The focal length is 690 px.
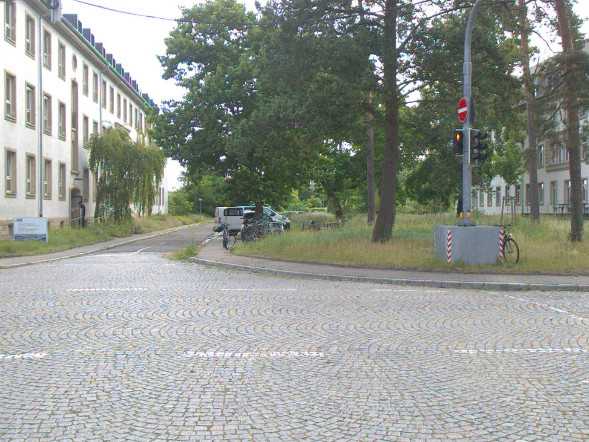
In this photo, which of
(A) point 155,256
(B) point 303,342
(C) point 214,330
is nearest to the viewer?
(B) point 303,342

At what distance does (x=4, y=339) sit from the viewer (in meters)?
8.37

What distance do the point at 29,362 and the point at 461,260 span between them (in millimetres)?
12279

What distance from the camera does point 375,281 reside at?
1614 cm

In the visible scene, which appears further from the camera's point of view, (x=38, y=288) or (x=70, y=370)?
(x=38, y=288)

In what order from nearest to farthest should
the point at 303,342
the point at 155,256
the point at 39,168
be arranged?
the point at 303,342
the point at 155,256
the point at 39,168

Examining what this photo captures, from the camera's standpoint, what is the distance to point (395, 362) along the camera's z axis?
23.4 ft

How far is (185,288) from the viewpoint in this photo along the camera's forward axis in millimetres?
13819

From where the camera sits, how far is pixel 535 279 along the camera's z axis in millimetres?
15318

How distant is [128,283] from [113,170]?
36.0 meters

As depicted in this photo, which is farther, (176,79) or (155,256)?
(176,79)

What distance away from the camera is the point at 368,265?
18.3 m

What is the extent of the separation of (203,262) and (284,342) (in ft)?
44.9

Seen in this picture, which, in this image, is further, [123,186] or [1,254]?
[123,186]

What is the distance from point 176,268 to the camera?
1911 cm

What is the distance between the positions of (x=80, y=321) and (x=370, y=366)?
4631 mm

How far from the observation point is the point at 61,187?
139ft

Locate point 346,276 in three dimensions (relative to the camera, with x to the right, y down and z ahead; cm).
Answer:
(126, 127, 1660)

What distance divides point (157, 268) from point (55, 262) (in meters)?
5.03

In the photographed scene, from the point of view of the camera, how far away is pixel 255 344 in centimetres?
803

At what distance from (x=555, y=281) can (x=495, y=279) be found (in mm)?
1273

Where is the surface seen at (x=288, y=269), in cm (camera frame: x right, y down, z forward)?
(-15, 124, 1853)

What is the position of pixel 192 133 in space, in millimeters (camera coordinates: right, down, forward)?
(-5445, -4455, 36895)
